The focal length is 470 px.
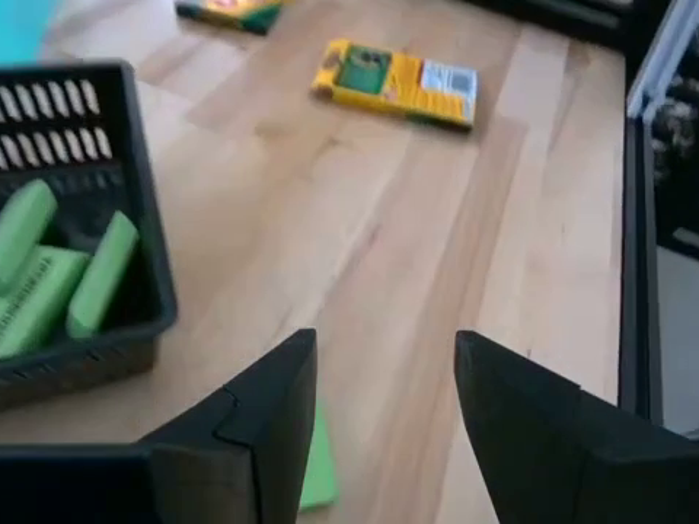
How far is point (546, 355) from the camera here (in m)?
0.22

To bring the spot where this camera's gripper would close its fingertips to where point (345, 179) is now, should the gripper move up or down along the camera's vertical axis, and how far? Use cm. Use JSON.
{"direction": "up", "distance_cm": 6.8}

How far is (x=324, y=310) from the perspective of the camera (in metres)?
0.22

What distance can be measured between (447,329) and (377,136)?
5.65 inches

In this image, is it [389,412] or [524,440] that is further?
[389,412]

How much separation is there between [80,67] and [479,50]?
12.23 inches

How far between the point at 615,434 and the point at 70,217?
241 millimetres

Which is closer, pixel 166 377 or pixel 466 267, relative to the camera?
pixel 166 377

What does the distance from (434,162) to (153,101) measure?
181 mm

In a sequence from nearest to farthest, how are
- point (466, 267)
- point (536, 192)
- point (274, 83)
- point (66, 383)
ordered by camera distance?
point (66, 383)
point (466, 267)
point (536, 192)
point (274, 83)

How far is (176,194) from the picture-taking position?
24.8 cm

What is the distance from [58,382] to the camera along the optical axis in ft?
0.52

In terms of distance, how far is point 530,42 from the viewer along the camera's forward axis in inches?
16.67

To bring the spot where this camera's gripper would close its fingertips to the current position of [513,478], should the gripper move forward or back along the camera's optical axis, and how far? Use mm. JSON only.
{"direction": "back", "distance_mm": 32}

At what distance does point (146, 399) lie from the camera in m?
0.18

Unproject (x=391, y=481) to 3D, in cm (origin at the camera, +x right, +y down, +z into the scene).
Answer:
(1.6, 8.3, 17.6)

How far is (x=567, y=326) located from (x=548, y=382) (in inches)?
6.84

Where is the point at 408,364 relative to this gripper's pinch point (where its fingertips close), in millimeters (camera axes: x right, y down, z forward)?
(17, 25, 98)

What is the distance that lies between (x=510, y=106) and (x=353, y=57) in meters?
0.12

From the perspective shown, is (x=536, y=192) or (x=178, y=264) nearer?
(x=178, y=264)

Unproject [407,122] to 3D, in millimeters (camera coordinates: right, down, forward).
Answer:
(38, -93, 318)

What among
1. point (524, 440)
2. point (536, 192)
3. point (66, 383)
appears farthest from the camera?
point (536, 192)

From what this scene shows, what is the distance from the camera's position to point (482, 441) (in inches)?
3.53

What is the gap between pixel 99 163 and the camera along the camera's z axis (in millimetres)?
245

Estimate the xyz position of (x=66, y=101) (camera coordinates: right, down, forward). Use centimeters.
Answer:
(-13.6, -7.7, 22.4)

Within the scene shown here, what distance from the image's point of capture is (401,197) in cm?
27.3

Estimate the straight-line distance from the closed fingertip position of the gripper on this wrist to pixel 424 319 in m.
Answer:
0.12
